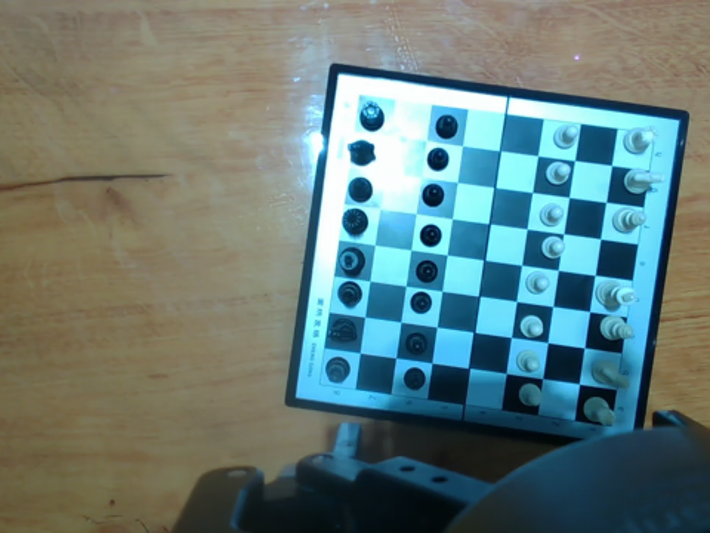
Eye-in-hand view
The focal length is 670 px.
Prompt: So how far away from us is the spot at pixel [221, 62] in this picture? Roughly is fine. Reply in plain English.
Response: The spot at pixel [221, 62] sits 0.43 m from the camera.

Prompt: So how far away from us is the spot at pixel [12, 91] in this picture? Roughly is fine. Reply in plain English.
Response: The spot at pixel [12, 91] sits 0.43 m from the camera.

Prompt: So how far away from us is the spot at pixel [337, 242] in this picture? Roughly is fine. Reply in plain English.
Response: The spot at pixel [337, 242] sits 0.41 m from the camera.

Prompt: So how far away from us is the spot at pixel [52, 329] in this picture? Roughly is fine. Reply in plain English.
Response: The spot at pixel [52, 329] sits 0.44 m from the camera.

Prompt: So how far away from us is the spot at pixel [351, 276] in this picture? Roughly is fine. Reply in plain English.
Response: The spot at pixel [351, 276] sits 0.41 m from the camera.

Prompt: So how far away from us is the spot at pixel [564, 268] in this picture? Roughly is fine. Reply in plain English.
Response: The spot at pixel [564, 268] sits 0.40 m from the camera.

